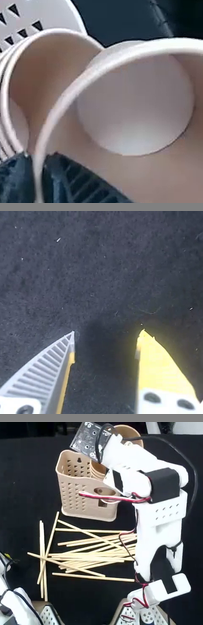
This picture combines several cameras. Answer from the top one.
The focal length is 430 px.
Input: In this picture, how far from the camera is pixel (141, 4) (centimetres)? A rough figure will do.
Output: 45 centimetres, roughly.
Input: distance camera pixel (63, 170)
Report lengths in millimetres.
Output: Approximately 123 millimetres.
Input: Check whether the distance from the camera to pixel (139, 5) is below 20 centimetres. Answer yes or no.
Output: no
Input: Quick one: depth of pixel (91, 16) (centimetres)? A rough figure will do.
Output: Roughly 41 centimetres from the viewpoint.
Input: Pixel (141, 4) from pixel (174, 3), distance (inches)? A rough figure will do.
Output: roughly 23 inches
